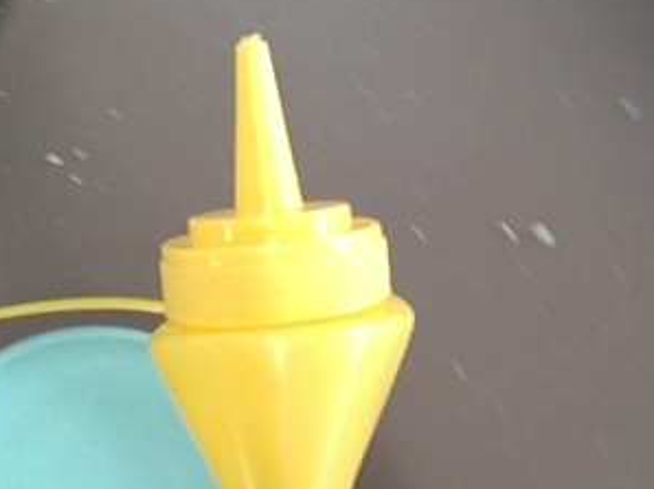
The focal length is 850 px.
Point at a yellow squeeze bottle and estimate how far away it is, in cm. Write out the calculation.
Position in the image: (279, 400)
Opposite edges: (165, 314), (392, 388)
Apparent size = sqrt((392 - 165)^2 + (388 - 314)^2) = 239 px
True size: about 4.0 cm
Distance = focal length * true size / apparent size = 850 * 4.0 / 239 = 14.2 cm
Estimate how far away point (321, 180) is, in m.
0.429
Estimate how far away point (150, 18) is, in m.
0.419
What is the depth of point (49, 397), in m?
0.424
